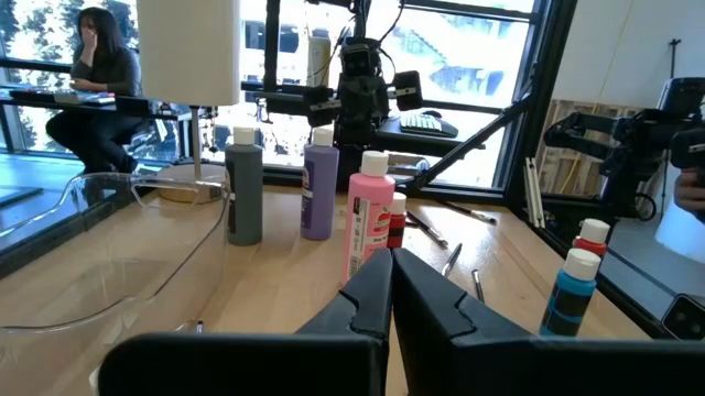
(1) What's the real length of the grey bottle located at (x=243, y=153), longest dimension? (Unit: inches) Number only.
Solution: 6.3
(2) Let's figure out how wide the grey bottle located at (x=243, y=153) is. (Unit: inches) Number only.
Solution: 1.6
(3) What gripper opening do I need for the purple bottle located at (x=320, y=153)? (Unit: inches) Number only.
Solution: 1.8
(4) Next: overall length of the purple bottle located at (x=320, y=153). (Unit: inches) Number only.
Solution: 6.5
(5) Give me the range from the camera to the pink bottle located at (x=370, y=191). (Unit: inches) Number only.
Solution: 14.7
